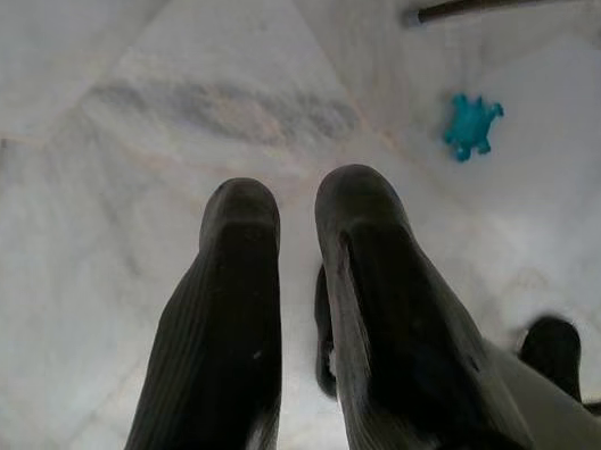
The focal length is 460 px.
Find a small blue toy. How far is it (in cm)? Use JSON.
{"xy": [469, 131], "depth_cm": 62.2}
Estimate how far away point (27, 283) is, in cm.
66.1
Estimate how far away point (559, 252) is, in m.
0.631
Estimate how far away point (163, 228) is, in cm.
65.4
